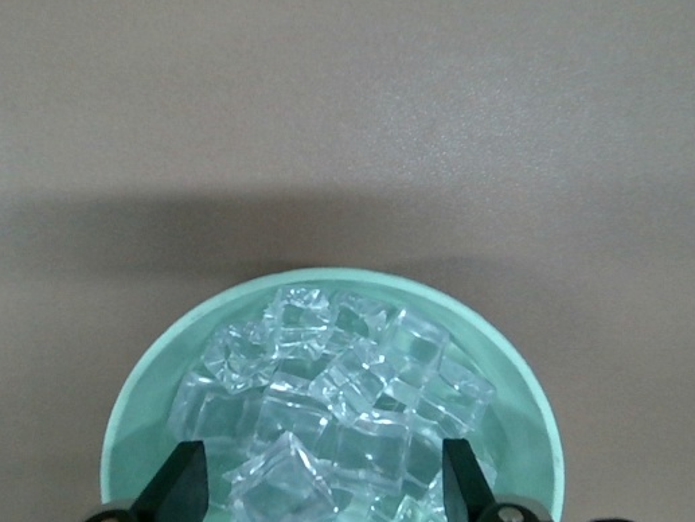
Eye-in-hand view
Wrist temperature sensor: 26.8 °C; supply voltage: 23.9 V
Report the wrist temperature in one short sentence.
The wrist temperature is 26.8 °C.
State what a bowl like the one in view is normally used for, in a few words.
Holding food or other items
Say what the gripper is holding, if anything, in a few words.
Nothing; its jaws are open
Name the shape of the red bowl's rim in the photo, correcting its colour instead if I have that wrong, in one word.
Green
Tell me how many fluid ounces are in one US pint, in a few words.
16 US fluid ounces
Okay, the ice at <328, 436> versus the bowl at <140, 402>: which one's closer to the camera? Format: JSON
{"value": "bowl"}
